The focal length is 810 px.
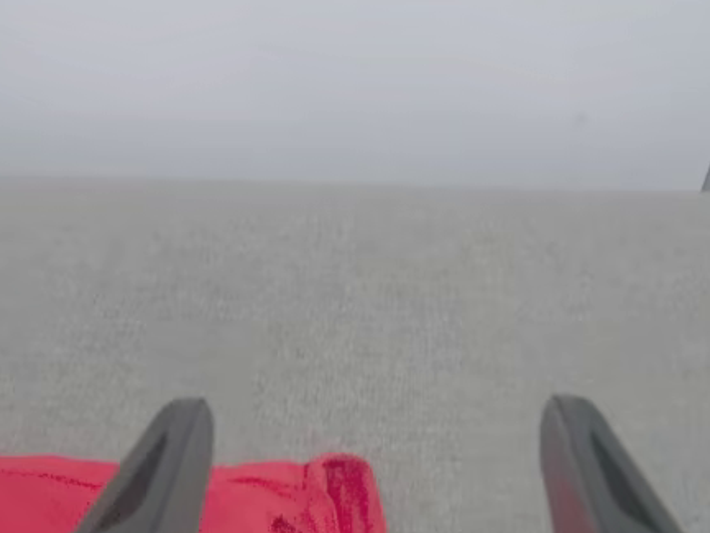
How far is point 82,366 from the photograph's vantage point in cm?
33.7

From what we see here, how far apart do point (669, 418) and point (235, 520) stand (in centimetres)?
17.3

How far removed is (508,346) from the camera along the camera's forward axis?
349 mm

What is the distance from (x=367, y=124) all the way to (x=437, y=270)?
24.4cm

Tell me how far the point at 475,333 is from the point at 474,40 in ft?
0.916

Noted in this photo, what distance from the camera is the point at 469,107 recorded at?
0.595m

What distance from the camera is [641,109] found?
0.593 meters

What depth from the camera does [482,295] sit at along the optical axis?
0.373 meters

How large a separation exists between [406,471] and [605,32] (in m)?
0.380

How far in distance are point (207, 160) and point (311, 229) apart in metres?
0.240

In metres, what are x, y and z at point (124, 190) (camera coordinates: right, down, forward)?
(-0.126, -0.042, 0.445)

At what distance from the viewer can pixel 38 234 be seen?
1.339ft

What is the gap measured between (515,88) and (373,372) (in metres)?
0.320

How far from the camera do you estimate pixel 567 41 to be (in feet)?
1.843

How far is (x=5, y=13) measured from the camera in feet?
1.817

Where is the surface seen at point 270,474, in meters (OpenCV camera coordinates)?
(-0.030, 0.075, 0.293)

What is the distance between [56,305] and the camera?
36.5 centimetres

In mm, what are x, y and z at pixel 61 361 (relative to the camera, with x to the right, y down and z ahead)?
(-122, 39, 338)

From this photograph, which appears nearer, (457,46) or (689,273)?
(689,273)
